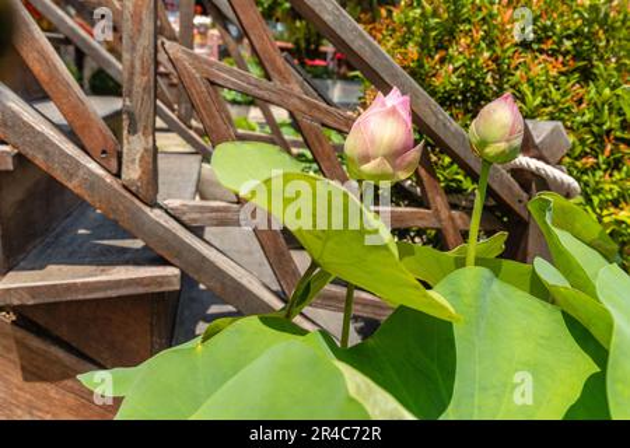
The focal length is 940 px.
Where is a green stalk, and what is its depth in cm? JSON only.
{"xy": [478, 213], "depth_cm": 131.8}
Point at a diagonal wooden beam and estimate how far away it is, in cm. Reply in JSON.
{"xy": [227, 133], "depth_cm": 223.1}
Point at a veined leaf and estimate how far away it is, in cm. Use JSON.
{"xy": [251, 378], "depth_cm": 109.9}
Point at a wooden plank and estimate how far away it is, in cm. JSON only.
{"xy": [396, 216], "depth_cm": 238.0}
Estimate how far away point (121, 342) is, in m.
2.34
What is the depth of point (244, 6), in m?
2.25
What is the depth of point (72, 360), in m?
2.30
